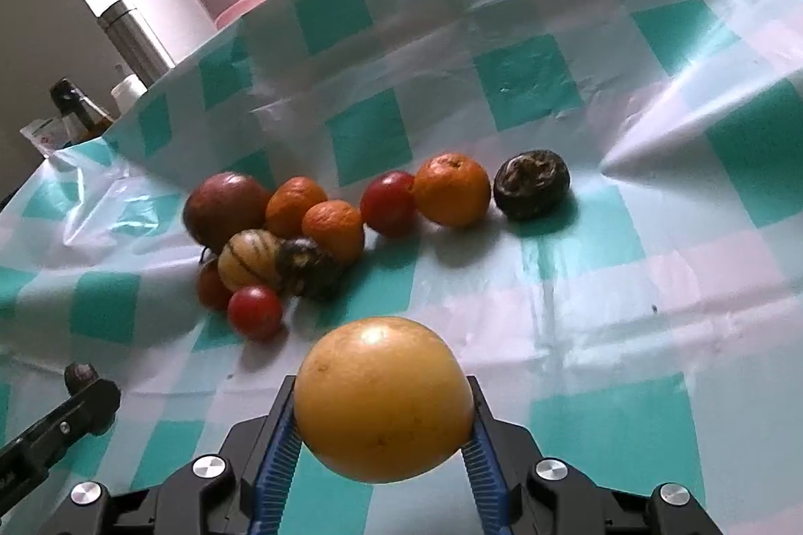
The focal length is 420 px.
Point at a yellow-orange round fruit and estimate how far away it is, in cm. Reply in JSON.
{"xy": [382, 397], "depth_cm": 9.1}
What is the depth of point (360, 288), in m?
0.231
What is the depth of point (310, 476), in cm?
15.8
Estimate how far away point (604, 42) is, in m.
0.200
